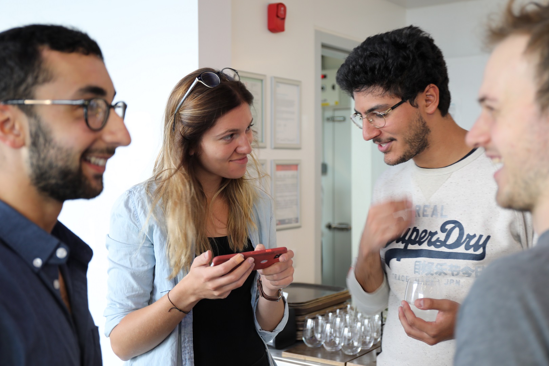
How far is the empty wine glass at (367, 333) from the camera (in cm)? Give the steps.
Opposite edges: (367, 317), (367, 348)
Real size ≈ 16.1 cm
Size in the image = 348 - 317 = 31 px
Focal length ≈ 470 px
Distance from the camera = focal length · real size / size in the image = 470 · 16.1 / 31 = 244.1 cm
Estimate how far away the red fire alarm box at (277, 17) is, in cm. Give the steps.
Opposite edges: (276, 3), (276, 32)
Real size ≈ 19.5 cm
Size in the image = 32 - 3 = 29 px
Distance from the camera = focal length · real size / size in the image = 470 · 19.5 / 29 = 316.0 cm
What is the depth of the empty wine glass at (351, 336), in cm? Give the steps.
Opposite edges: (356, 322), (355, 354)
Real size ≈ 15.9 cm
Size in the image = √((356 - 355)² + (354 - 322)²) = 32 px
Distance from the camera = focal length · real size / size in the image = 470 · 15.9 / 32 = 233.5 cm
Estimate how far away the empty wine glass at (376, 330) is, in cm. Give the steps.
Opposite edges: (376, 314), (378, 341)
Real size ≈ 14.1 cm
Size in the image = √((378 - 376)² + (341 - 314)²) = 27 px
Distance from the camera = focal length · real size / size in the image = 470 · 14.1 / 27 = 245.4 cm
